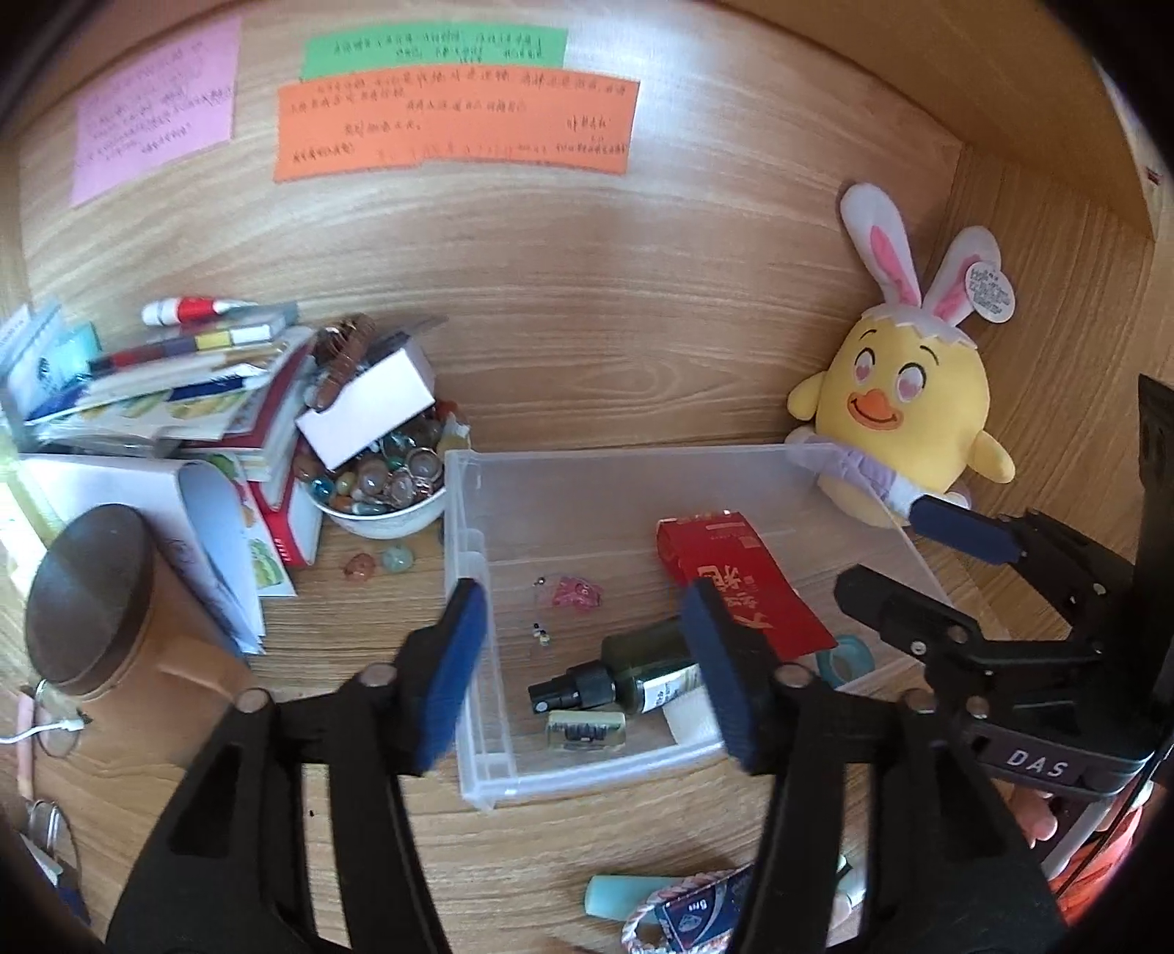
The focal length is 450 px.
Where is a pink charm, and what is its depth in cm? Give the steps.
Location: (580, 594)
Edges: (556, 590), (601, 597)
Span in the image = sqrt((601 - 556)^2 + (597 - 590)^2) = 46 px
Actual span ≈ 2.6 cm
Distance = focal length * actual span / span in the image = 450 * 2.6 / 46 = 25.4 cm
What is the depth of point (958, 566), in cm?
30.7
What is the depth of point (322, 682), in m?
0.192
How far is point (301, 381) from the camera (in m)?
0.213
